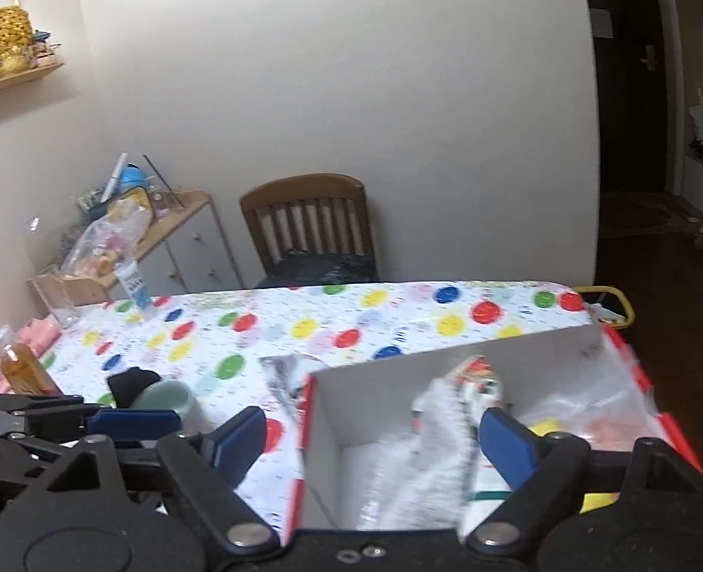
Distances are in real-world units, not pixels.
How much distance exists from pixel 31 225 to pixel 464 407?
1.173m

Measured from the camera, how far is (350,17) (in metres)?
1.010

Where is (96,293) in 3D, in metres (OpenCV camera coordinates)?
(-0.622, 0.009, 0.892)

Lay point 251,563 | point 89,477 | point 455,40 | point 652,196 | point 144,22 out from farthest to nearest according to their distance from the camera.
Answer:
point 652,196
point 144,22
point 455,40
point 89,477
point 251,563

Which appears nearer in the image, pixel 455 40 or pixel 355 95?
pixel 455 40

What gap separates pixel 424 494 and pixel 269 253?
4.098 ft

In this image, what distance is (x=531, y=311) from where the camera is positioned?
1.728ft

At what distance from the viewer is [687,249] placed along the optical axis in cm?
179.1

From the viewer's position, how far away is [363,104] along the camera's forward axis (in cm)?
114.0

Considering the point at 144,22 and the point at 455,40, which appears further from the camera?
the point at 144,22

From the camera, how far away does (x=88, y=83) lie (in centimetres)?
116.9

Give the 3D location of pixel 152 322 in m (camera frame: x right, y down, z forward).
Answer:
(-0.381, 0.064, 0.740)

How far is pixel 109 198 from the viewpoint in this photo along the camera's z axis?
1191 mm

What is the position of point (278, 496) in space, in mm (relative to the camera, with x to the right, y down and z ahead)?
(-74, 203, 370)

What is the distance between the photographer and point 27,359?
46.8 centimetres

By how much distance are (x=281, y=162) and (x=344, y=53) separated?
0.393 meters

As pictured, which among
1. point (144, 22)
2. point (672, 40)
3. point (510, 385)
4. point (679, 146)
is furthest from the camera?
point (679, 146)

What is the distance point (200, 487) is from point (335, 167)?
49.46 inches

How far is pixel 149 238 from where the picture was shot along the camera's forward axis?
1.133m

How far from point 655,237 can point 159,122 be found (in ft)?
8.211

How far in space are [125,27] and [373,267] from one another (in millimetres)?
1216

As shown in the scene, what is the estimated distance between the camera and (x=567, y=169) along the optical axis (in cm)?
110.3

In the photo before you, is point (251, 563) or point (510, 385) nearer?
point (251, 563)
